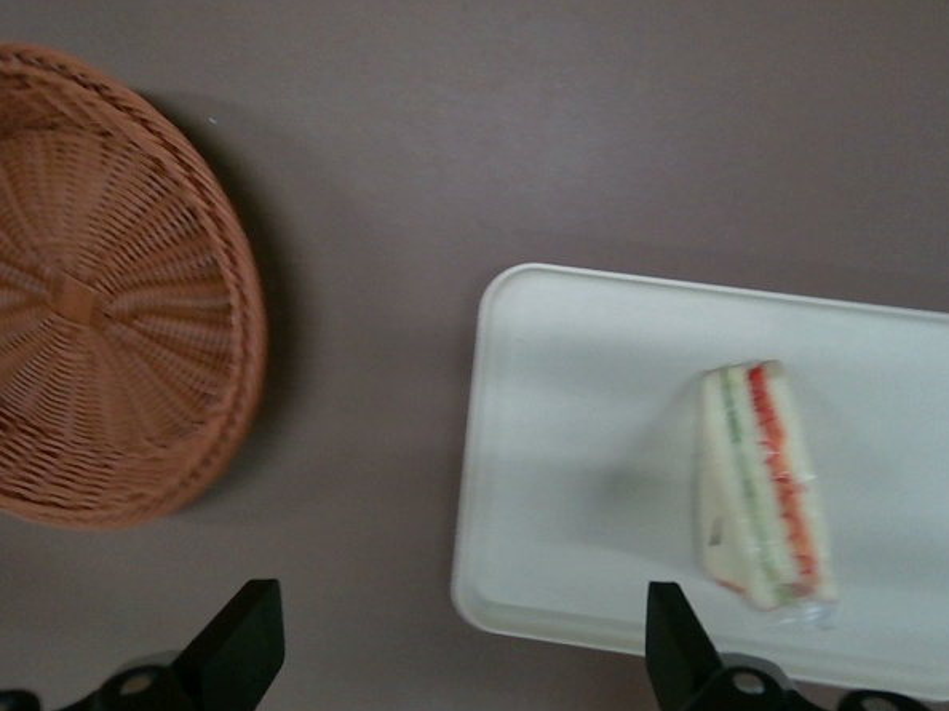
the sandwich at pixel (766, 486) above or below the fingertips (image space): above
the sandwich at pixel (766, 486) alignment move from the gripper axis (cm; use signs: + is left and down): -15.4, 3.2
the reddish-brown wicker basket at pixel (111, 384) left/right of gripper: left
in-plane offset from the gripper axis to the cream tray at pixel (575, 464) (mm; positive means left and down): -54, 40
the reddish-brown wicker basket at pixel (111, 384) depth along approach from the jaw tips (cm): 26.7
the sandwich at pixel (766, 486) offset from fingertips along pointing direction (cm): 18.0
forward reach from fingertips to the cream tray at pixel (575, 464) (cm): 25.3
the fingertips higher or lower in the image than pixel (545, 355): lower
